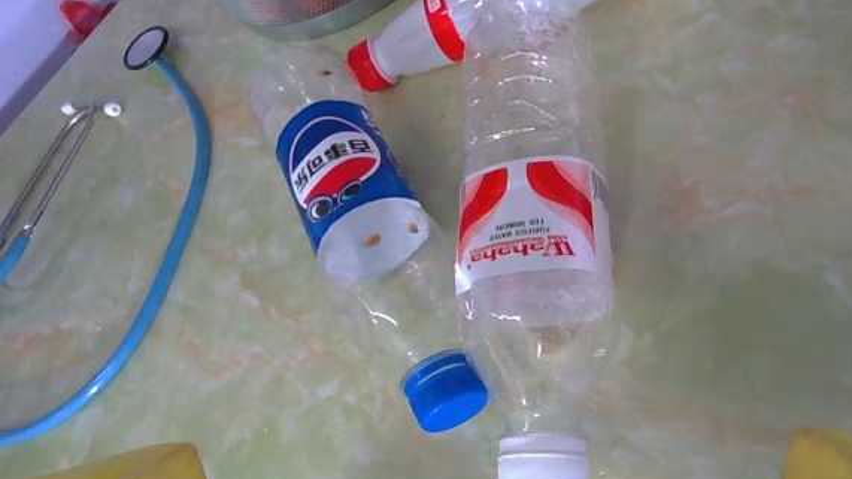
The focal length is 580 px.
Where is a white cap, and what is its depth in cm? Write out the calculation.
Position in the image: (539, 464)
Edges: (499, 466), (588, 466)
Span in the image = 588 - 499 = 89 px
True span ~ 3.1 cm
Depth = focal length * true span / span in the image = 580 * 3.1 / 89 = 20.2 cm
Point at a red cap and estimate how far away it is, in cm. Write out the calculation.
Position in the image: (363, 66)
Edges: (353, 46), (382, 89)
Span in the image = sqrt((382 - 353)**2 + (89 - 46)**2) = 52 px
True span ~ 3.0 cm
Depth = focal length * true span / span in the image = 580 * 3.0 / 52 = 33.5 cm
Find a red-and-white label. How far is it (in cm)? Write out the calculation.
Position in the image: (531, 214)
Edges: (460, 229), (606, 213)
Span in the image = sqrt((606 - 460)**2 + (229 - 213)**2) = 147 px
True span ~ 5.7 cm
Depth = focal length * true span / span in the image = 580 * 5.7 / 147 = 22.5 cm
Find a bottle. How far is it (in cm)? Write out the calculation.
Position in the image: (382, 252)
Edges: (320, 263), (419, 205)
Span in the image = sqrt((419 - 320)**2 + (263 - 205)**2) = 115 px
True span ~ 5.1 cm
Depth = focal length * true span / span in the image = 580 * 5.1 / 115 = 25.7 cm
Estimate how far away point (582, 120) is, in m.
0.247
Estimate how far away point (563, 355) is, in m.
0.206
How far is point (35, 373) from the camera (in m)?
0.376
